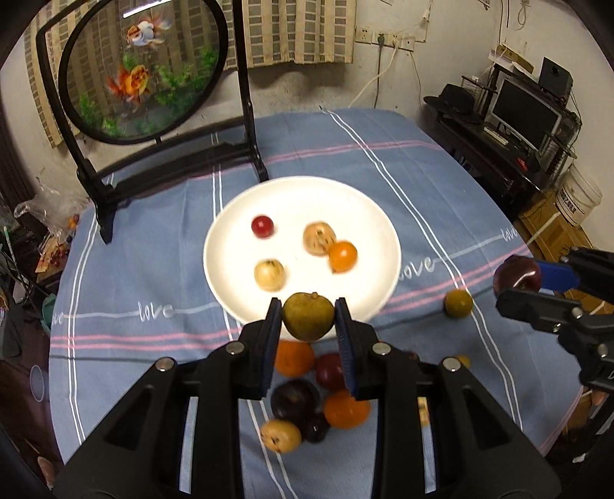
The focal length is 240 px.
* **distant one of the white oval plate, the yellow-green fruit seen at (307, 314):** the white oval plate
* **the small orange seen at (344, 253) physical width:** 1.4 inches
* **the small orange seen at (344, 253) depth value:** 11.2 inches
